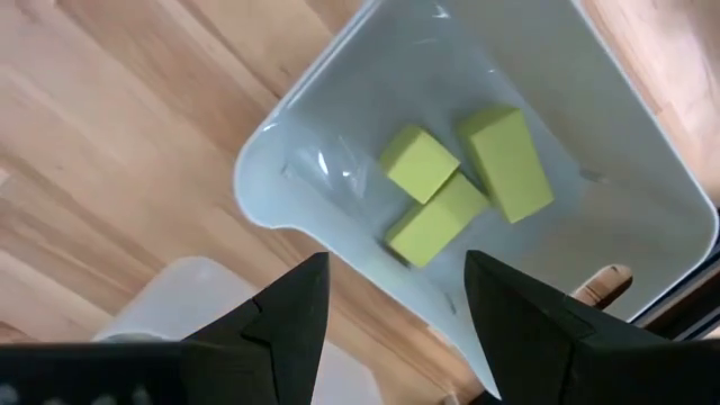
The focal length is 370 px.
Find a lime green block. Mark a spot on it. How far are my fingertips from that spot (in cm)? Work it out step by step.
Where the fingertips would meet: at (402, 264), depth ≈ 10.9 cm
Lime green block: at (419, 163), depth ≈ 19.3 cm
Forward = object depth − fingertip depth = 19.3 − 10.9 = 8.4 cm
Right of the fingertips ≈ 1.7 cm
Down from the fingertips ≈ -3.9 cm
Distance = √(forward² + right² + down²) = √(8.4² + 1.7² + (-3.9)²) = 9.4 cm
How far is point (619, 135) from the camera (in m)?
0.172
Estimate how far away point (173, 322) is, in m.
0.168
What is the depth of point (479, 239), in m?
0.248
